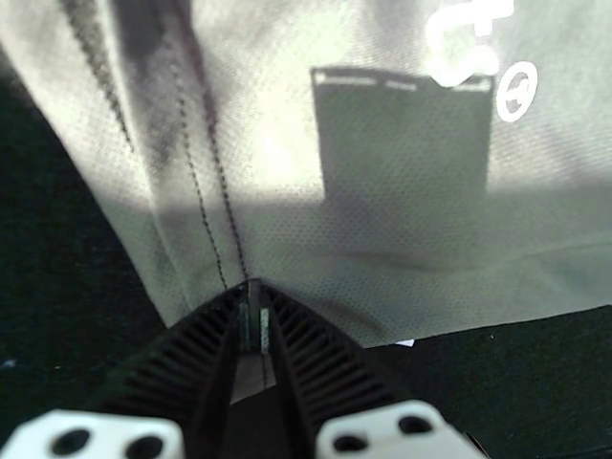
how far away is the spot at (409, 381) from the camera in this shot Maybe 18.0 centimeters.
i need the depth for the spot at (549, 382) About 19.6 centimeters from the camera.
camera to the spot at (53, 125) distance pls About 9.2 centimeters.
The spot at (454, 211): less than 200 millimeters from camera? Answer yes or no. yes
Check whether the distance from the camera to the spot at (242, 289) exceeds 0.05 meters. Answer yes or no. yes
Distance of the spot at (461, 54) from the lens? Approximately 10.7 centimeters.
